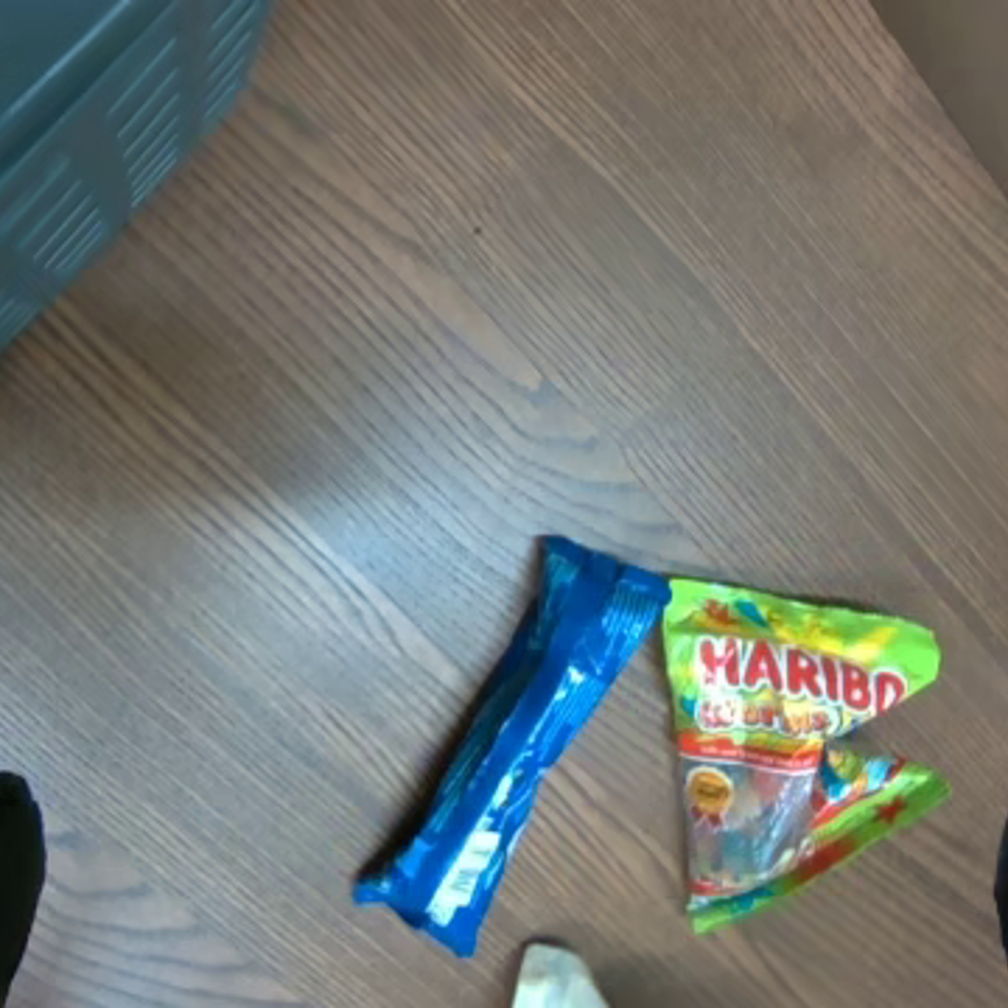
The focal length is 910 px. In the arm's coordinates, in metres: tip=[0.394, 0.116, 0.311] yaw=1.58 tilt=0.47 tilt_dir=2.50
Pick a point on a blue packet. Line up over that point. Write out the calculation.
Blue packet: pixel (600, 603)
Where the gripper would land: (290, 525)
Gap right in the picture ≈ 0.125 m
Gap up in the picture ≈ -0.031 m
Picture right, in the arm's axes = (cos(yaw), sin(yaw)) = (cos(1.58), sin(1.58)) = (-0.009, 1.000)
Picture up, in the arm's axes = (-sin(yaw), cos(yaw)) = (-1.000, -0.009)
Move = gap right · picture right + gap up · picture up = 0.125 · (-0.009, 1.000) + (-0.031) · (-1.000, -0.009) = (0.030, 0.125) m
New position = tip + move = (0.394, 0.116) + (0.030, 0.125) = (0.424, 0.241) m
Distance to move = √(0.030² + 0.125²) = 0.129 m
Lined up before moving (within 0.02 m)? 0.129 ≥ 0.02, so no
